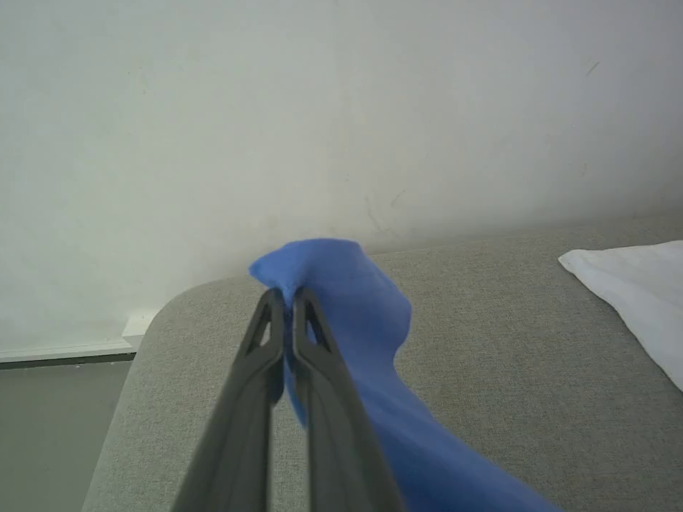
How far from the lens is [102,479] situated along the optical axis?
310 millimetres

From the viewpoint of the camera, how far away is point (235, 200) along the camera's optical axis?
1.563ft

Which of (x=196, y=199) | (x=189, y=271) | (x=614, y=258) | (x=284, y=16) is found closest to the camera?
(x=284, y=16)

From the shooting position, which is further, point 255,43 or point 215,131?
point 215,131

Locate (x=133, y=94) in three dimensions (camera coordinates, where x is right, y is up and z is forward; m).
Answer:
(-0.230, 0.179, 0.367)

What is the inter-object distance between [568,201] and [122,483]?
568 mm

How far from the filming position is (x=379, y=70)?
13.86 inches

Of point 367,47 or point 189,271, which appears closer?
point 367,47

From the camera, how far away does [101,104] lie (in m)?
0.375

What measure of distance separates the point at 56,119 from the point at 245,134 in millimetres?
233

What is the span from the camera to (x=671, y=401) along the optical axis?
0.893 ft

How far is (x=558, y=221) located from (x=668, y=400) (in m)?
0.267

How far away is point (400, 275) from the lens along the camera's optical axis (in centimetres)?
41.2

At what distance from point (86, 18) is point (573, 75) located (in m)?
0.472

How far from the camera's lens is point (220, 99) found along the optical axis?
37.3cm

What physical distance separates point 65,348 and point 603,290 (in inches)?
37.27

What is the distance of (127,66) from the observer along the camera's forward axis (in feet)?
1.129

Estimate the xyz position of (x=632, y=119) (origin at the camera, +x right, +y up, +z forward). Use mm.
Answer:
(297, 140, 386)

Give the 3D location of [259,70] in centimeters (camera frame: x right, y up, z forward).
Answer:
(-8.4, 18.8, 35.1)

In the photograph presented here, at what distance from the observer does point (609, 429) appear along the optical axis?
0.265 metres

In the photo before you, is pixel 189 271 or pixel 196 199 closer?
pixel 196 199

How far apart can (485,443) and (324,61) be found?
354 millimetres

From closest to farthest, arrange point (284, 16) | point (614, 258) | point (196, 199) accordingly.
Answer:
point (284, 16)
point (614, 258)
point (196, 199)
